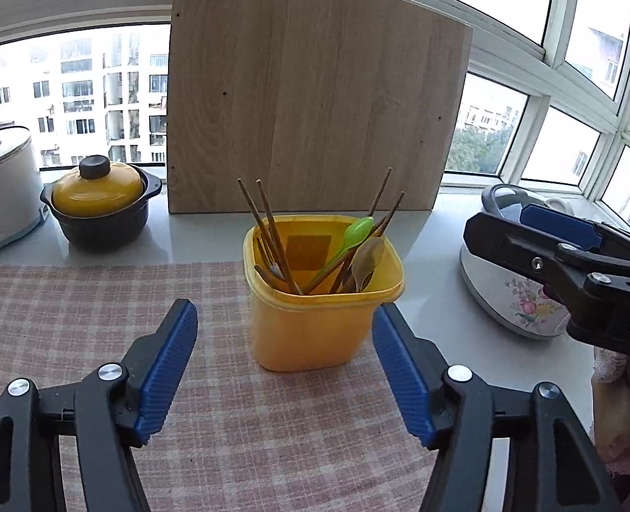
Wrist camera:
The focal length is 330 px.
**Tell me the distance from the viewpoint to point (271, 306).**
About 27.1 cm.

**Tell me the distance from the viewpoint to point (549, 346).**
About 46.1 cm.

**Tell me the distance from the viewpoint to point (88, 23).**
About 35.2 cm.

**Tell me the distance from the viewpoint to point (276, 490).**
About 25.6 cm.

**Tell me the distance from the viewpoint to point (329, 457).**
About 29.2 cm.

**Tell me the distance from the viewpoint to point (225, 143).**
About 49.7 cm.

